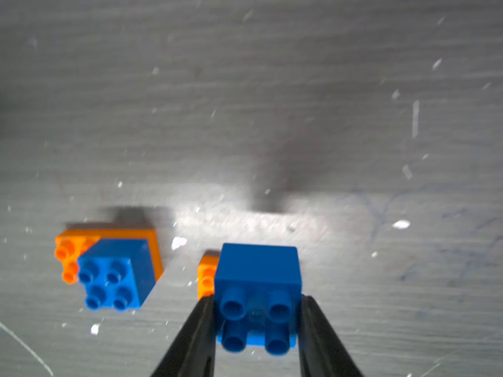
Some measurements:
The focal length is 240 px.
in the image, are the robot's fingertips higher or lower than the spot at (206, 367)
higher
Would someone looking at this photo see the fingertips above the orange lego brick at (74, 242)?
no
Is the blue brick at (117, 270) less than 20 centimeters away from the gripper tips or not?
yes
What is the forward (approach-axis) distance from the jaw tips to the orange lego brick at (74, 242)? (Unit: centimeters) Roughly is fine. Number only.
5
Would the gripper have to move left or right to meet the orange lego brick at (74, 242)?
left
